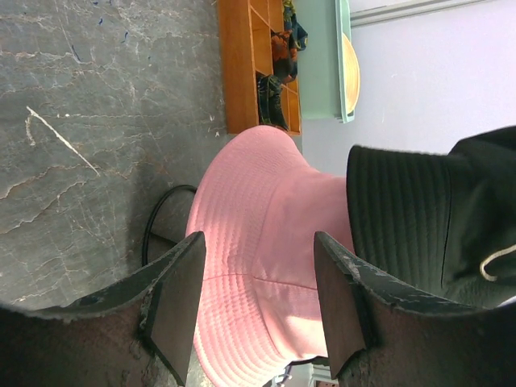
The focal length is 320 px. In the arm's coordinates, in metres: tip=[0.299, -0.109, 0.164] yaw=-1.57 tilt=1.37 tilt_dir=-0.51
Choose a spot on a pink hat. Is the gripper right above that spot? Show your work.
Pink hat: pixel (262, 201)
Spot straight below the gripper: (40, 235)
Offset right in the picture: about 0.098 m
Offset up in the picture: about 0.027 m
Picture right, in the arm's axes = (cos(yaw), sin(yaw)) = (cos(-1.57), sin(-1.57)) = (0.001, -1.000)
Picture up, in the arm's axes = (-sin(yaw), cos(yaw)) = (1.000, 0.001)
Move = offset right * picture right + offset up * picture up = 0.098 * (0.001, -1.000) + 0.027 * (1.000, 0.001) = (0.027, -0.098) m
Goal = tip + move = (0.299, -0.109) + (0.027, -0.098) = (0.326, -0.207) m
Length of the move = sqrt(0.027^2 + (-0.098)^2) = 0.102 m
Lined up (within 0.02 m)? 0.102 >= 0.02, so no
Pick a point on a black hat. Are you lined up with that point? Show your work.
Black hat: pixel (432, 217)
Spot straight below the gripper: (40, 235)
Offset right in the picture: about 0.079 m
Offset up in the picture: about 0.009 m
Picture right, in the arm's axes = (cos(yaw), sin(yaw)) = (cos(-1.57), sin(-1.57)) = (0.001, -1.000)
Picture up, in the arm's axes = (-sin(yaw), cos(yaw)) = (1.000, 0.001)
Move = offset right * picture right + offset up * picture up = 0.079 * (0.001, -1.000) + 0.009 * (1.000, 0.001) = (0.009, -0.079) m
Goal = tip + move = (0.299, -0.109) + (0.009, -0.079) = (0.308, -0.188) m
Length of the move = sqrt(0.009^2 + (-0.079)^2) = 0.080 m
Lined up (within 0.02 m)? 0.080 >= 0.02, so no
